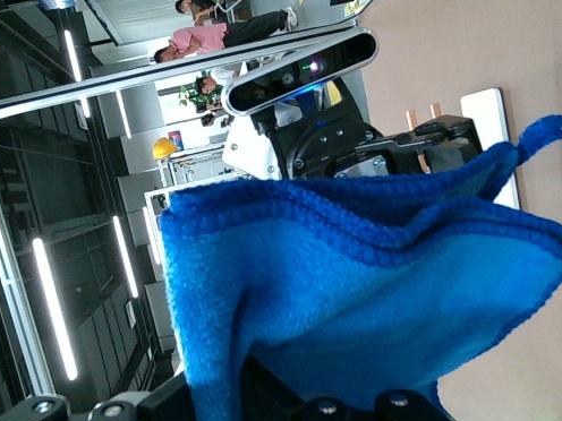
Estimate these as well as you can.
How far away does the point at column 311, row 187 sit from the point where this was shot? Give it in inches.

5.2 inches

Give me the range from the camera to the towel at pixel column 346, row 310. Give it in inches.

5.5 inches

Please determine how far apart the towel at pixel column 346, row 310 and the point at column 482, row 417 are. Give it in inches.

46.1 inches

